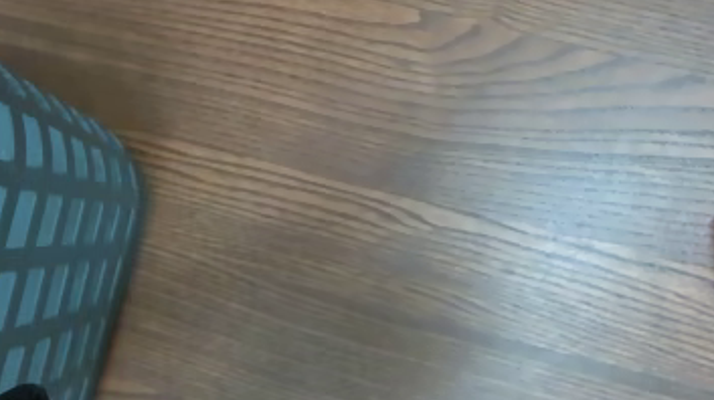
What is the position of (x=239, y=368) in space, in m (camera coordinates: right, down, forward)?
(-0.076, 0.110, 0.435)

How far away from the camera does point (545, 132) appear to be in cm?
41.8

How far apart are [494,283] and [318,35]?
0.661ft

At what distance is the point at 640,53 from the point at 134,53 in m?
0.34

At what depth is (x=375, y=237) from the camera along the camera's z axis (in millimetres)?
428

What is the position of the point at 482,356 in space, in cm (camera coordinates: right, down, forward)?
(8.0, 9.9, 41.4)

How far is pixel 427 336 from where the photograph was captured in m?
0.42

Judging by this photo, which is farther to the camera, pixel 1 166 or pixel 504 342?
pixel 504 342

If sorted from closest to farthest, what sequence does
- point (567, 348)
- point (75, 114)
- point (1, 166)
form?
point (1, 166) < point (75, 114) < point (567, 348)

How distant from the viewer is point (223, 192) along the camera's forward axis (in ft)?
1.46

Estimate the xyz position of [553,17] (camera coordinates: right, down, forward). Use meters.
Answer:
(0.129, -0.120, 0.423)

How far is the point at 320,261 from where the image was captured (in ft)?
1.42

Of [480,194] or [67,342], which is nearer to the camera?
[67,342]

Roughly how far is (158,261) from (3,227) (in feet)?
0.60

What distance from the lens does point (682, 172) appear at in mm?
404

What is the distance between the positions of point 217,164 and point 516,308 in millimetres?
218

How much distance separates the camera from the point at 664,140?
407 mm

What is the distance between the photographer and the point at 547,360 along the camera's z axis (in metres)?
0.41

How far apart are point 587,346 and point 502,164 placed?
0.13 meters

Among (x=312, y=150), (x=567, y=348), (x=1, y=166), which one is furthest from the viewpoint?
(x=312, y=150)

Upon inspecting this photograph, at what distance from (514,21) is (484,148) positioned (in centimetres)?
8.7

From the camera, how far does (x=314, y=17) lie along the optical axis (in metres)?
0.44

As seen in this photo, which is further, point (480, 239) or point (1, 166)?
point (480, 239)
